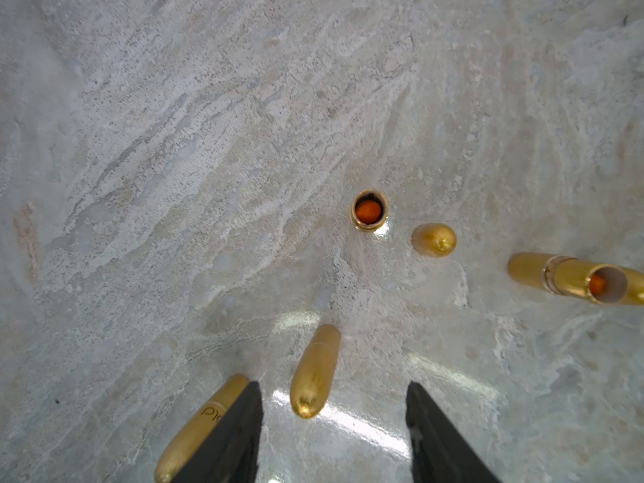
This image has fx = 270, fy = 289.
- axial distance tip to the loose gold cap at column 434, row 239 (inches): 2.6
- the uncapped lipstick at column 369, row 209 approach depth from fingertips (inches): 2.2
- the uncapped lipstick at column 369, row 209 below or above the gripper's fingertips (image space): above
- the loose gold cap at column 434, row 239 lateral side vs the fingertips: right
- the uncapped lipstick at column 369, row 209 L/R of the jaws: right
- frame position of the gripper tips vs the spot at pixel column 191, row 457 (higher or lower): higher
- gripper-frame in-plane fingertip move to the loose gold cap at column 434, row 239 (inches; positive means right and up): [1.9, 1.0]
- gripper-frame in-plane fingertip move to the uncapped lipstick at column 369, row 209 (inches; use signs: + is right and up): [0.5, 1.8]
